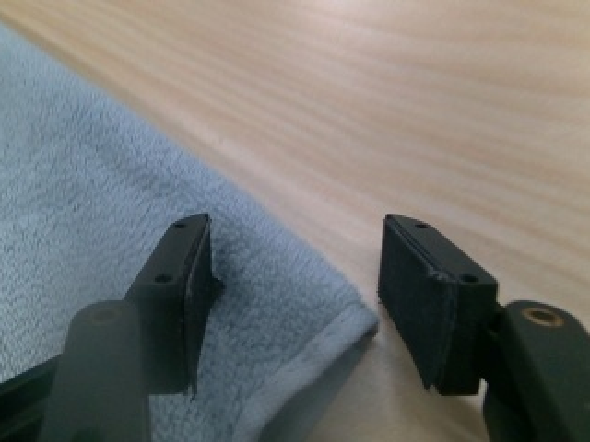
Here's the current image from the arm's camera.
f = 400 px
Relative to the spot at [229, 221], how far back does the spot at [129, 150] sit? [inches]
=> How much farther the spot at [129, 150] is than the spot at [229, 221] from the camera: 1.0 inches.
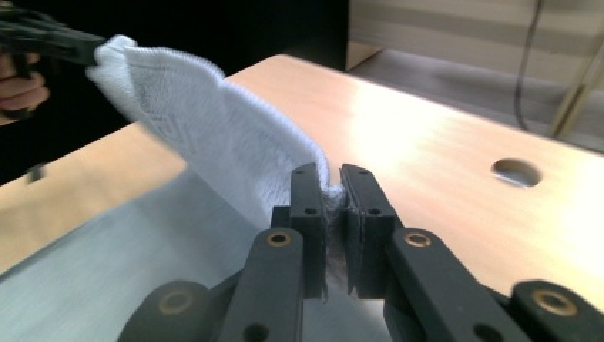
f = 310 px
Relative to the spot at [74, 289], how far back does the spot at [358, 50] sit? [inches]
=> How much farther the spot at [358, 50] is than the spot at [74, 289] from the camera: 64.4 inches.
